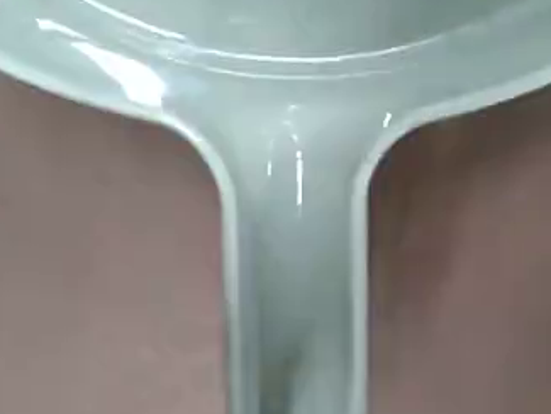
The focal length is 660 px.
depth from camera for point (x=511, y=201) About 19.7 centimeters
Please report the distance between the lens and point (x=92, y=72). About 15.6 centimeters
Estimate the camera's range to point (x=66, y=167). About 21.0 centimeters
6 centimeters — is point (x=255, y=314) closer than that to the camera? No
